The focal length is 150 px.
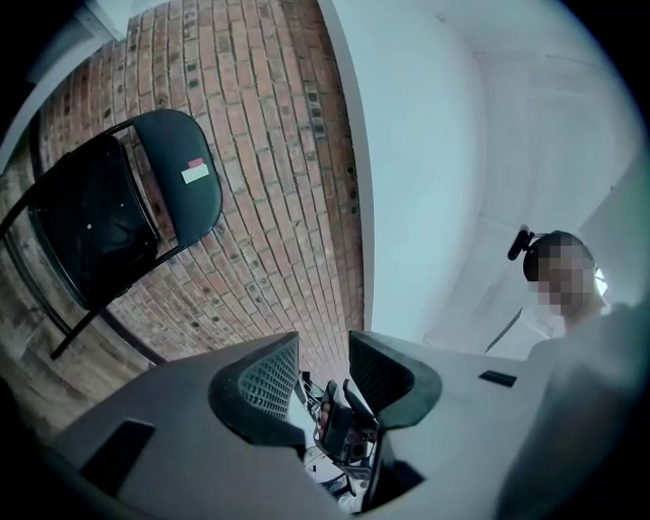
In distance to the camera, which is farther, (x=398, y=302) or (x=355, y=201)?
(x=398, y=302)

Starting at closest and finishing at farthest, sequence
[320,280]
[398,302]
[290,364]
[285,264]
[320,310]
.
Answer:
[290,364] < [285,264] < [320,280] < [320,310] < [398,302]

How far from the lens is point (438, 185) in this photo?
27.56 inches

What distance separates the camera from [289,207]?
22.37 inches

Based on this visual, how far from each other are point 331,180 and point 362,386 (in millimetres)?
653

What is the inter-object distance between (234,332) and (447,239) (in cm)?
156.7

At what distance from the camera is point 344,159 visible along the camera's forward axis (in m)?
0.58

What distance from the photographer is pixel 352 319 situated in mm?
1107

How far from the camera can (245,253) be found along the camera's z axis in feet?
1.84

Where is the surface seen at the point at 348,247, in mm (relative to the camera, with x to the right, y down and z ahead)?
(129, -57, 786)

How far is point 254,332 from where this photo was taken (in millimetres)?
743

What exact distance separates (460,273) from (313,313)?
2046 millimetres

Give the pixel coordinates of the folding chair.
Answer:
[103,218]

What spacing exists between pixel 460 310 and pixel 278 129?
2.84 meters

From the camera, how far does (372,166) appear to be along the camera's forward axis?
1.600 ft

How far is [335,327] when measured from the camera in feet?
3.44

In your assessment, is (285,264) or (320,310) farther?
(320,310)

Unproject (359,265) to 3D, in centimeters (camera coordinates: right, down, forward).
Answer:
(20.3, 4.3, 87.8)
